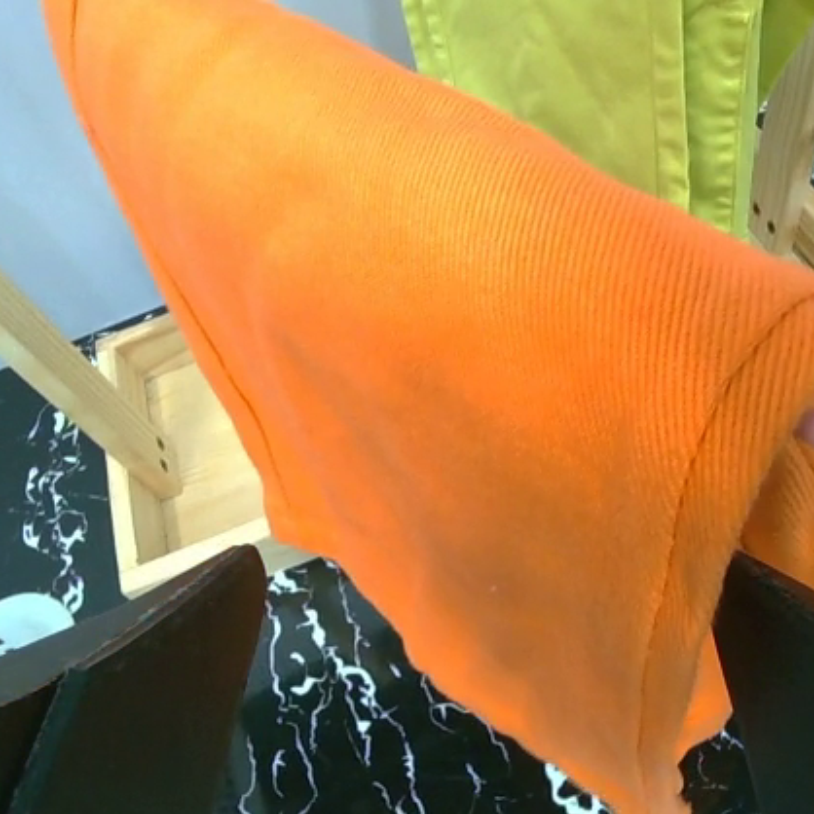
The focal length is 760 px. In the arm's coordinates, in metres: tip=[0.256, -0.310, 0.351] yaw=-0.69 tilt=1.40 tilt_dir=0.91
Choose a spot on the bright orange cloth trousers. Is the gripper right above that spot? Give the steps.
Bright orange cloth trousers: pixel (497, 392)
Where the gripper would land: (501, 606)
Error right in the picture ≈ 0.008 m
Error up in the picture ≈ 0.014 m
Picture right, in the arm's axes = (cos(yaw), sin(yaw)) = (cos(-0.69), sin(-0.69)) = (0.771, -0.637)
Picture up, in the arm's axes = (-sin(yaw), cos(yaw)) = (0.637, 0.771)
Move = error right × picture right + error up × picture up = 0.008 × (0.771, -0.637) + 0.014 × (0.637, 0.771) = (0.015, 0.006) m
Target = tip + move = (0.256, -0.310) + (0.015, 0.006) = (0.271, -0.304) m
Length of the move = √(0.015² + 0.006²) = 0.016 m
Lined up (within 0.02 m)? 0.016 < 0.02, so yes
